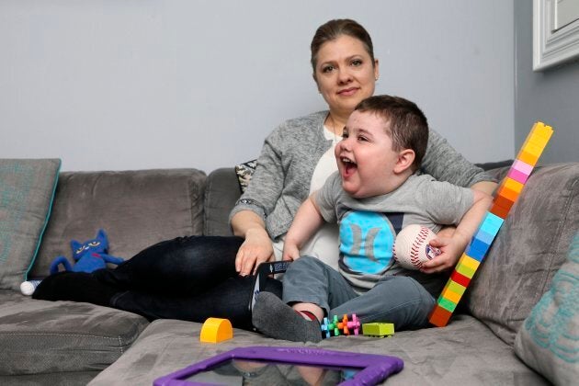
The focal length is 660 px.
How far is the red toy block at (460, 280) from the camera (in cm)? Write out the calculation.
Edges: (451, 274), (469, 283)
Real size: about 4.2 cm
Size in the image = sqrt((469 - 451)^2 + (283 - 274)^2) = 20 px
Distance = focal length * real size / size in the image = 660 * 4.2 / 20 = 138.6 cm
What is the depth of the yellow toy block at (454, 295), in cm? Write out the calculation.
Edges: (442, 292), (461, 298)
Real size: about 4.2 cm
Size in the image = sqrt((461 - 442)^2 + (298 - 292)^2) = 20 px
Distance = focal length * real size / size in the image = 660 * 4.2 / 20 = 138.6 cm
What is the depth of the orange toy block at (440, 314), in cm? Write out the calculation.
Edges: (444, 308), (434, 326)
Real size: about 4.4 cm
Size in the image = sqrt((444 - 434)^2 + (326 - 308)^2) = 21 px
Distance = focal length * real size / size in the image = 660 * 4.4 / 21 = 138.3 cm
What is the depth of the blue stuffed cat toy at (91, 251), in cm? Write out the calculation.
Edges: (49, 273), (114, 256)
Real size: about 21.5 cm
Size in the image = sqrt((114 - 49)^2 + (273 - 256)^2) = 67 px
Distance = focal length * real size / size in the image = 660 * 21.5 / 67 = 211.8 cm
